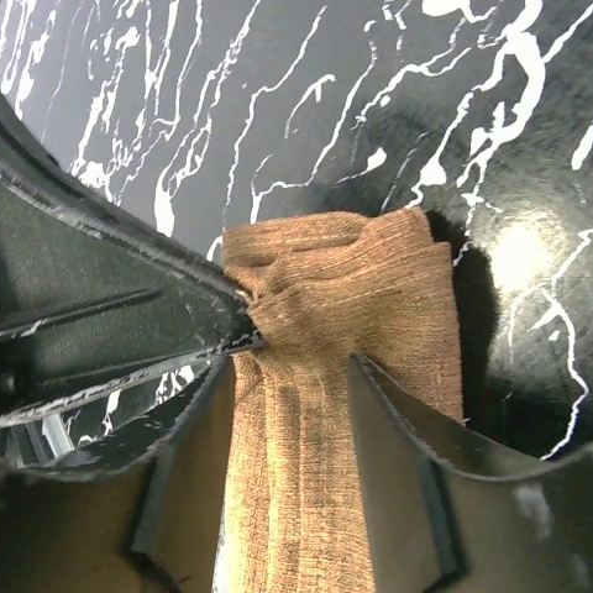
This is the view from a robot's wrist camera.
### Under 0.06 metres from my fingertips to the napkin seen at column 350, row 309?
Yes

